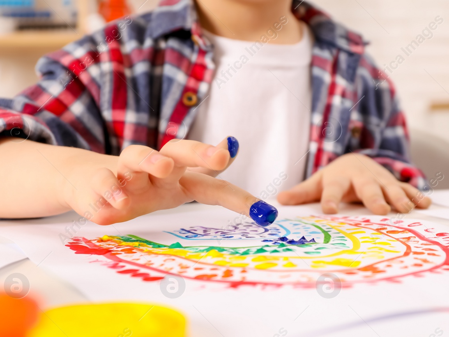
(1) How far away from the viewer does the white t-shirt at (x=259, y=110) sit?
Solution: Around 64.2 cm
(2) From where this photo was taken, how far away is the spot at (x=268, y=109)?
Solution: Around 64.5 cm
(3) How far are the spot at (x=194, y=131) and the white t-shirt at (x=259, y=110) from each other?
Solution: Around 5.9 cm
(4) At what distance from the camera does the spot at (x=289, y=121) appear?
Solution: Around 64.4 cm
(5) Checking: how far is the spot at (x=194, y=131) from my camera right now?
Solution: Around 61.8 cm
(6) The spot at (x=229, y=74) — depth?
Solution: Around 62.6 cm
